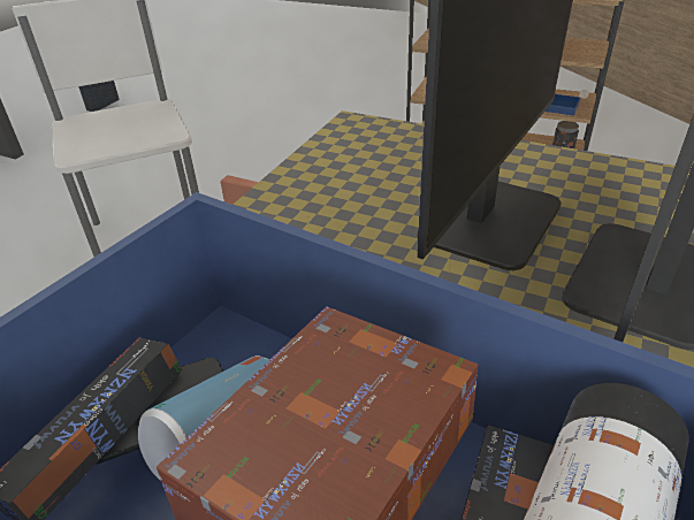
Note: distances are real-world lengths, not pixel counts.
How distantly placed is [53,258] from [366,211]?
1.698 m

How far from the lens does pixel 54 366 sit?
0.574 m

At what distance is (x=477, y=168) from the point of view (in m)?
0.750

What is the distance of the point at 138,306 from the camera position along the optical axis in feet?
2.121

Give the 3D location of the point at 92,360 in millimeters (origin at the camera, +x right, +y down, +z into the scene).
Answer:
(-273, 108, 614)

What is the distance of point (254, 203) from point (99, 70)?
1423 mm

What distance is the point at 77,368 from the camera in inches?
23.61

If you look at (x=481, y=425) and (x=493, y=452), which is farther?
(x=481, y=425)

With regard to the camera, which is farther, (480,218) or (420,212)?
(480,218)

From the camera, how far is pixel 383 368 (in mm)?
455

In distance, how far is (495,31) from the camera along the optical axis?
0.651 metres

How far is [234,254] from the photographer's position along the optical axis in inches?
27.19

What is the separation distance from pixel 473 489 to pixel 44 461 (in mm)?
355

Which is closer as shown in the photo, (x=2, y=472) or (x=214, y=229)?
(x=2, y=472)

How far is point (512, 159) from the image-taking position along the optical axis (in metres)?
1.075

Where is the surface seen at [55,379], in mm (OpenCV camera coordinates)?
(-295, 121, 580)

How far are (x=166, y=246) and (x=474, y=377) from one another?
38.1 centimetres
